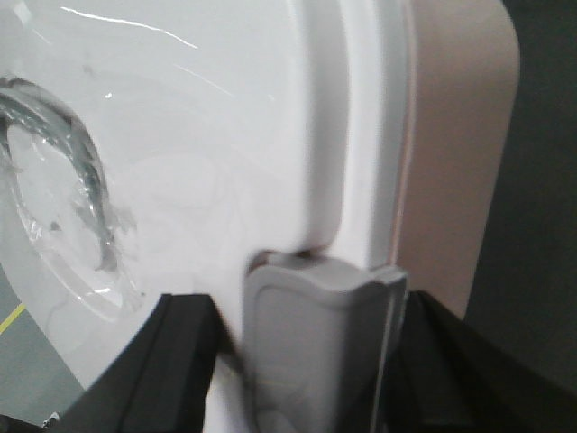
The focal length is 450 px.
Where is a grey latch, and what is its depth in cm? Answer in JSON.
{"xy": [323, 317], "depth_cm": 8.0}
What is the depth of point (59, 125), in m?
0.14
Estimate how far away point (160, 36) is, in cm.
9.9
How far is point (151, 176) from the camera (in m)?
0.12
